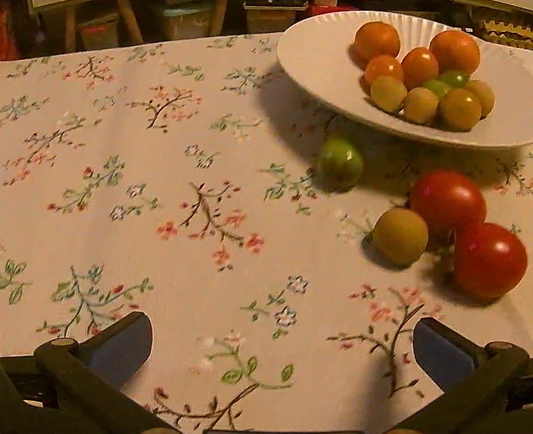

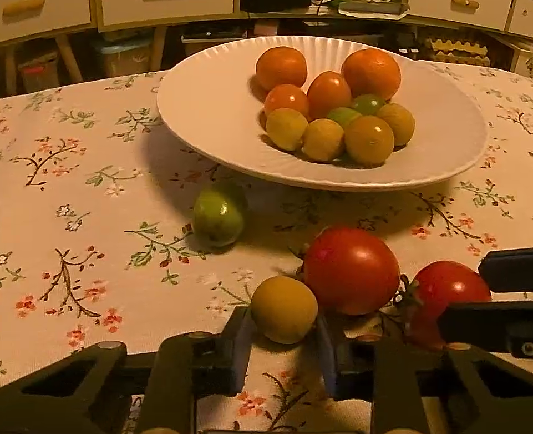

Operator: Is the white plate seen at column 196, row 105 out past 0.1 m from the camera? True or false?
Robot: true
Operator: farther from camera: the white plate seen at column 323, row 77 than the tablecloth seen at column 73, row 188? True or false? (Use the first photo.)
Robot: true
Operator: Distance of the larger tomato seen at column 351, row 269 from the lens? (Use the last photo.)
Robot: about 0.157 m
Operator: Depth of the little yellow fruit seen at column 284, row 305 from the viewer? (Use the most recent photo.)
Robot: about 0.155 m
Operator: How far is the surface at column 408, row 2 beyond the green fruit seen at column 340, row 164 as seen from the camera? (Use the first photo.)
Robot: about 0.906 m
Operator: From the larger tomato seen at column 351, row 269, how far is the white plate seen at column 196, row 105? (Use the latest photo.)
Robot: about 0.151 m
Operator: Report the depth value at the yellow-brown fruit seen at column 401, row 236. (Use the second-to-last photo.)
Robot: about 0.187 m
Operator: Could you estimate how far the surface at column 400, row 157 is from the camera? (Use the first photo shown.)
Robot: about 0.253 m
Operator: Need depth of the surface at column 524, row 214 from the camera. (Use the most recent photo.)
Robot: about 0.227 m
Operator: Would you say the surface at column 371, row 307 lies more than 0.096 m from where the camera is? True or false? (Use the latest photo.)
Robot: true
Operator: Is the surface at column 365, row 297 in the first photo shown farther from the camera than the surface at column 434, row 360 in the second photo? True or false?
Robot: true
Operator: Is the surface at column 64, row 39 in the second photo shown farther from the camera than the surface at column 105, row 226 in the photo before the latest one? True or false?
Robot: true
